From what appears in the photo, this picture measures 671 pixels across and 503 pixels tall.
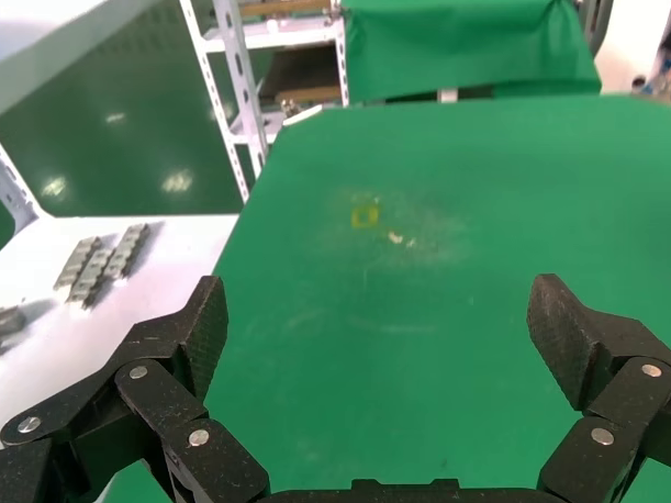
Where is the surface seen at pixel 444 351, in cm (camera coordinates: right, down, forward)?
(9.8, 9.0, 42.7)

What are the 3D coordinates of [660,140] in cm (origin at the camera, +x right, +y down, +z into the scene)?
(44.2, -15.2, 64.0)

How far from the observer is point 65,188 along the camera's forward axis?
2.231m

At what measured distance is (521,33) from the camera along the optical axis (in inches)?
49.13

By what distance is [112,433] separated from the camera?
99mm

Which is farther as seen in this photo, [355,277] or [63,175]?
[63,175]

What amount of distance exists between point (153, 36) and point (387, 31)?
8.367 feet

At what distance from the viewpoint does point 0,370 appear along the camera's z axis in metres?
0.605

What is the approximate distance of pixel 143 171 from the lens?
88.79 inches

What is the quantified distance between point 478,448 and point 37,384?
52.1 cm

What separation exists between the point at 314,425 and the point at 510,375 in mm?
170

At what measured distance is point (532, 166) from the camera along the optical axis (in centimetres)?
62.7

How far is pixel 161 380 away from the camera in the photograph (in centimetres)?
10.3

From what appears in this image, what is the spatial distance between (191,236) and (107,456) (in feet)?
2.283

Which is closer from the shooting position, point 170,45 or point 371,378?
point 371,378

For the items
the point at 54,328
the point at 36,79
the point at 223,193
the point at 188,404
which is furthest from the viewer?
the point at 223,193

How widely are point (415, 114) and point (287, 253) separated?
1.173ft

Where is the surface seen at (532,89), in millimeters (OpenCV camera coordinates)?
(548, -452, 1326)

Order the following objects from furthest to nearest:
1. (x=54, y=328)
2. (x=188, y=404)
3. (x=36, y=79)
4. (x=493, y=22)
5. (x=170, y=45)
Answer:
(x=170, y=45)
(x=493, y=22)
(x=54, y=328)
(x=36, y=79)
(x=188, y=404)

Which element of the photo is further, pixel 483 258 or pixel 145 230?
pixel 145 230

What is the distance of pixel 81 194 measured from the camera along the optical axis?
217.6cm

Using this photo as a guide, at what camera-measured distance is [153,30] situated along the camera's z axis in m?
3.258

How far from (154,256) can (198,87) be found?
2448 mm
